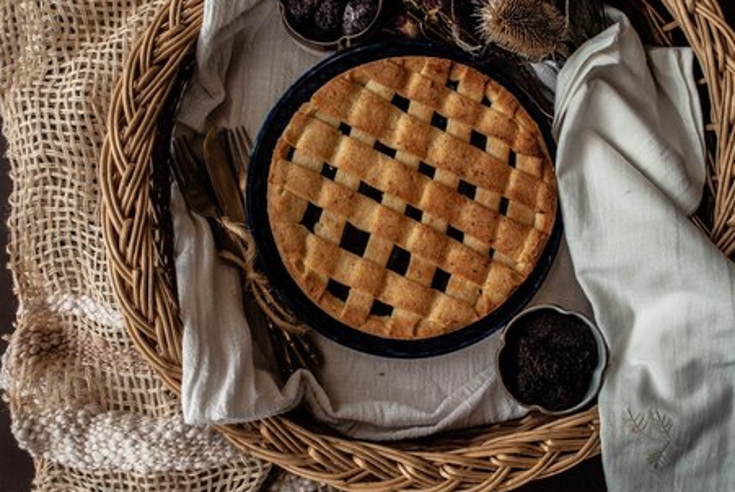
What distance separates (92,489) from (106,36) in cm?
58

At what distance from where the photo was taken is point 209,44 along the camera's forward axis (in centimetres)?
101

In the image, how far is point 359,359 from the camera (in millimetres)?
1066

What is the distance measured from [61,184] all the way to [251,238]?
29 centimetres

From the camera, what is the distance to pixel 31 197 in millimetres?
1121

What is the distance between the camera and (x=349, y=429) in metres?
1.06

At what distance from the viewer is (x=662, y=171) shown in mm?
987

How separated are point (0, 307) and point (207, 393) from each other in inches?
16.7

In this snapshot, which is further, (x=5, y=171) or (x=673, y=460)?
(x=5, y=171)

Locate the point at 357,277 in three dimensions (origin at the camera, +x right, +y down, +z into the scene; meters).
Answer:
(-0.01, 0.04, 1.01)

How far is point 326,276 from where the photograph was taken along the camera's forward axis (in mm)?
1004

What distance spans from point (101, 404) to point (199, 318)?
231 mm

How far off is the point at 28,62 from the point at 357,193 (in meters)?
0.47

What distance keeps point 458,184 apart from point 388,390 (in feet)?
0.86

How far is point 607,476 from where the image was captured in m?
0.96

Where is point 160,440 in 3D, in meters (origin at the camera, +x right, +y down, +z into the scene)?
(-0.25, 0.24, 1.08)

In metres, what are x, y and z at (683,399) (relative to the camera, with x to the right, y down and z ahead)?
(0.34, 0.17, 0.95)

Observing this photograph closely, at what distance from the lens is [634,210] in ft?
3.19

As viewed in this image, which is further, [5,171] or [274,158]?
[5,171]

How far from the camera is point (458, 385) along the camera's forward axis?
1.07 metres

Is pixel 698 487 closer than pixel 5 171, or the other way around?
pixel 698 487
